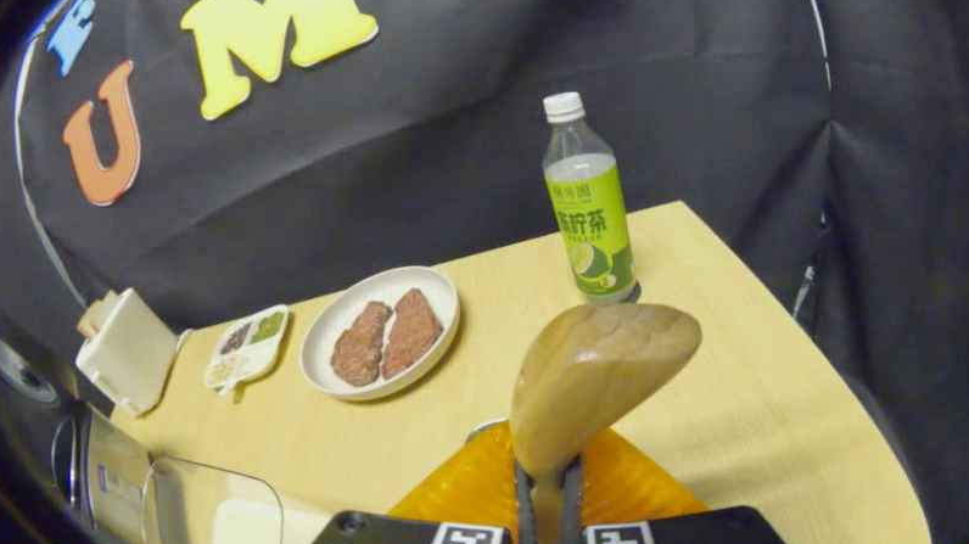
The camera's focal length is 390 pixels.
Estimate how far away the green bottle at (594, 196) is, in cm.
32.2
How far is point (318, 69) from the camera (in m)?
0.469
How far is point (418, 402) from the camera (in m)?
0.324
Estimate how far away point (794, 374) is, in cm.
24.2
